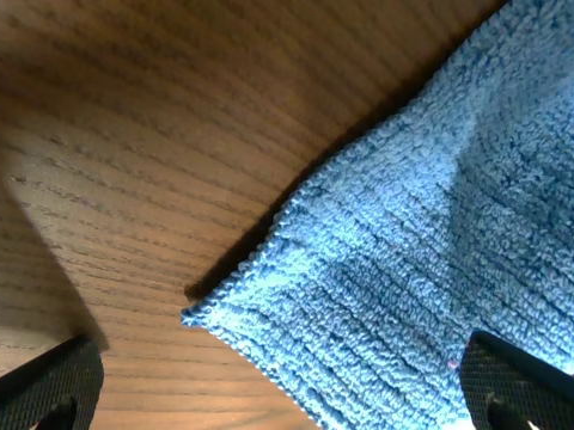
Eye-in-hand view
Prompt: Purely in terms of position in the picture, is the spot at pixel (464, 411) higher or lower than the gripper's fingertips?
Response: In the picture, the spot at pixel (464, 411) appears lower than the gripper's fingertips.

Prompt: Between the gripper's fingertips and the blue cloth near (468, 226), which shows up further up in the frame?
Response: In the frame, the blue cloth near (468, 226) appears further up.

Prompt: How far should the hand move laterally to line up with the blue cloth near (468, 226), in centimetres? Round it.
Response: Probably 5 cm to the right.

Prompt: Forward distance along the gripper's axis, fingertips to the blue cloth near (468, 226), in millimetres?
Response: About 24 mm along the axis.

